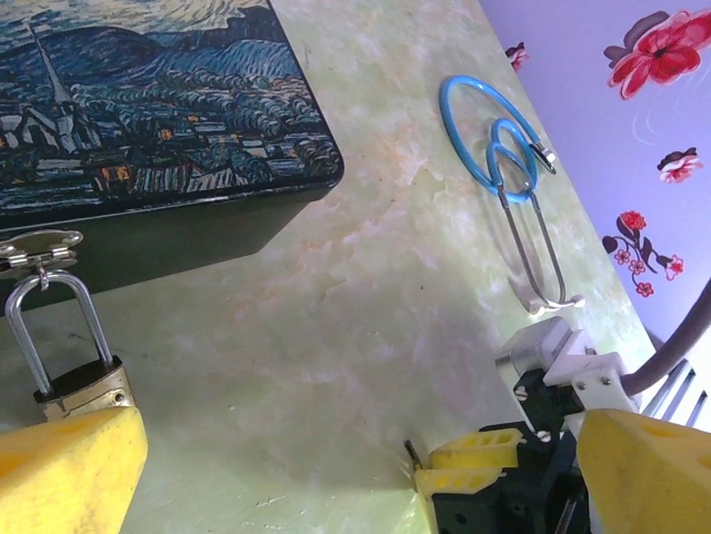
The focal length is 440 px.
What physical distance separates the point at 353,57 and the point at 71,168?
0.308 meters

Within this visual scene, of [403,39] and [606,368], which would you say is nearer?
[606,368]

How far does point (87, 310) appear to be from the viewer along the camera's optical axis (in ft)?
0.511

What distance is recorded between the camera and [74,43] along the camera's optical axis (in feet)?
0.477

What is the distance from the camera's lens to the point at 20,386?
0.172m

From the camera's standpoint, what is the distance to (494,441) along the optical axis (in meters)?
0.243

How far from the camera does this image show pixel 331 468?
234mm

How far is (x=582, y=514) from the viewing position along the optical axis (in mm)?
180

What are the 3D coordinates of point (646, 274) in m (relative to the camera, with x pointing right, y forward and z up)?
(0.391, 0.583, -0.010)

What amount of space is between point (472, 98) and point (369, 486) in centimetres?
41.1

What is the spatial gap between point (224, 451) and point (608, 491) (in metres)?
0.172

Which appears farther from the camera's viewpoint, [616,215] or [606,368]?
[616,215]

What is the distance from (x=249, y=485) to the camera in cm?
20.8

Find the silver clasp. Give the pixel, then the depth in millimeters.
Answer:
(39, 248), 127 millimeters

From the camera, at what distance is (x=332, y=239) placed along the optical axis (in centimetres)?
29.4

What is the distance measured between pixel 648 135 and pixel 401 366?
48.8 cm

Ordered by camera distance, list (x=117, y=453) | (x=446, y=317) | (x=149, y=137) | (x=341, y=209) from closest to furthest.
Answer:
(x=117, y=453) → (x=149, y=137) → (x=341, y=209) → (x=446, y=317)

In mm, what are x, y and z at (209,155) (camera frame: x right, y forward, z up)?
(-54, 160, 41)
